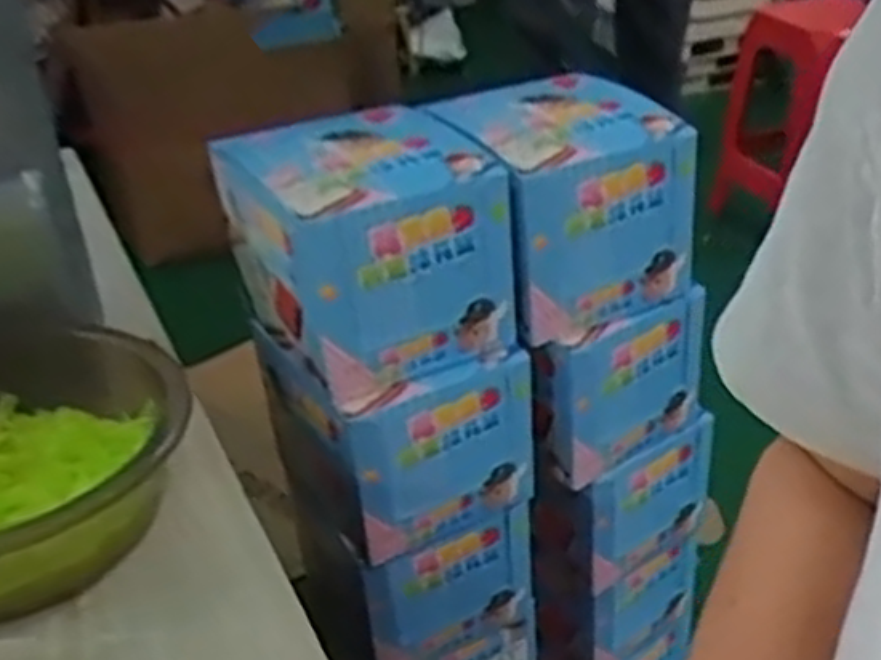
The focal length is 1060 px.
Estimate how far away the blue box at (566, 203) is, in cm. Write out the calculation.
Endpoints: (541, 78), (641, 311)
Actual span ~ 19.0 cm
Apparent span = sqrt((641 - 541)**2 + (311 - 78)**2) = 254 px
Distance = focal length * actual span / apparent span = 1060 * 19.0 / 254 = 79.3 cm
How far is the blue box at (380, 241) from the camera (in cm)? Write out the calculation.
Endpoints: (296, 123), (367, 408)
Actual span ~ 20.5 cm
Apparent span = sqrt((367 - 296)**2 + (408 - 123)**2) = 294 px
Distance = focal length * actual span / apparent span = 1060 * 20.5 / 294 = 73.9 cm
